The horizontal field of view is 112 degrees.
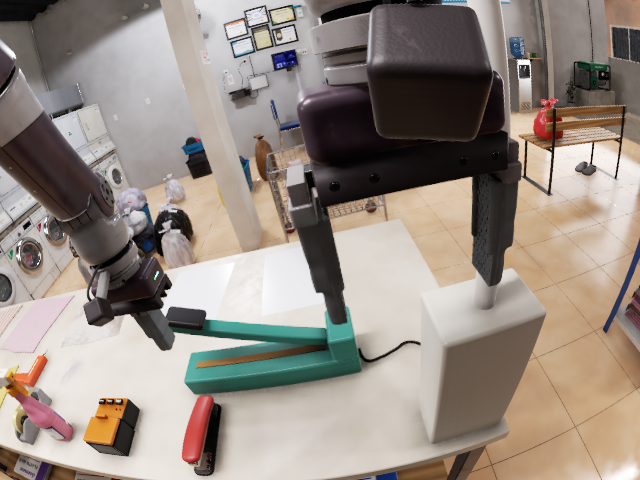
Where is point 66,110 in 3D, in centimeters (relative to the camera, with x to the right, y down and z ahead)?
(-423.9, -216.6, 401.3)

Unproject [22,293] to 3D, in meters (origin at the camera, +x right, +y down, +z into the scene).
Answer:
(-3.301, 0.594, 2.531)

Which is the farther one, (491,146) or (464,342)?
(464,342)

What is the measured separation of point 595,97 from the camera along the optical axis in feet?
13.826

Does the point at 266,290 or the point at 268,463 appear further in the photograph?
the point at 266,290

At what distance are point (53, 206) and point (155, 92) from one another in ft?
17.827

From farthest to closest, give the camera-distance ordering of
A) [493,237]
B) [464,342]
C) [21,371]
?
1. [21,371]
2. [464,342]
3. [493,237]

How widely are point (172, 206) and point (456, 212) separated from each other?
2.826 m

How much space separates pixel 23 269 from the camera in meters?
2.589

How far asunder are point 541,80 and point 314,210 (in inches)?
270.41

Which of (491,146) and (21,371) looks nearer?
(491,146)

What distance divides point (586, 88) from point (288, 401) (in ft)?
24.196

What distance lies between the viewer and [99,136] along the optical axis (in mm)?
4431

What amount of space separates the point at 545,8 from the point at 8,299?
878.2 cm

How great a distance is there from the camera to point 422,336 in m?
0.365

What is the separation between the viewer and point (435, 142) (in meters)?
0.133

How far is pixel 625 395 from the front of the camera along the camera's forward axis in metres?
0.907

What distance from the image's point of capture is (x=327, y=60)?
12.6 cm

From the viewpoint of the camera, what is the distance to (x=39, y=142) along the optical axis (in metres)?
0.194

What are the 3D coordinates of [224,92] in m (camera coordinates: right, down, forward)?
(-1.503, -2.321, 4.642)

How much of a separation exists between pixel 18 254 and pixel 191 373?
3.679 meters

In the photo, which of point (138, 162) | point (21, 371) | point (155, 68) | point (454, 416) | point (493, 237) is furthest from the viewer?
point (138, 162)

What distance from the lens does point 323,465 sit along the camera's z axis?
42.0cm
